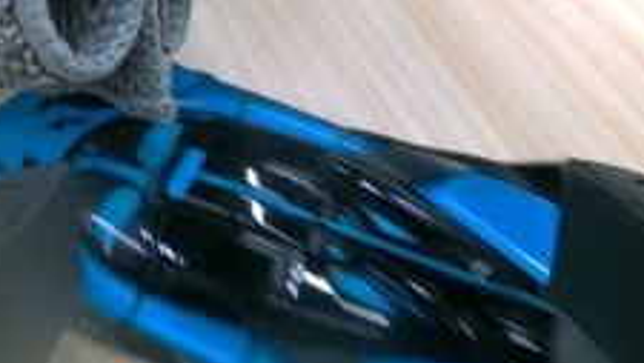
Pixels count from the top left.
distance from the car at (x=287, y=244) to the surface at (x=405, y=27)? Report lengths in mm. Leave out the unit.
98
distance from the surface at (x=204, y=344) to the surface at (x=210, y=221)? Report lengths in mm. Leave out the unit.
24
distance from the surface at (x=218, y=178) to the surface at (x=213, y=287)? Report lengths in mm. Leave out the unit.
23
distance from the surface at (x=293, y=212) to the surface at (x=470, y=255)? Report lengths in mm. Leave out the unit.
36
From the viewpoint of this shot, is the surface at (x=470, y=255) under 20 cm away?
Yep.
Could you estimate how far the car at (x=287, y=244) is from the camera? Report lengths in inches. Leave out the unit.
4.8
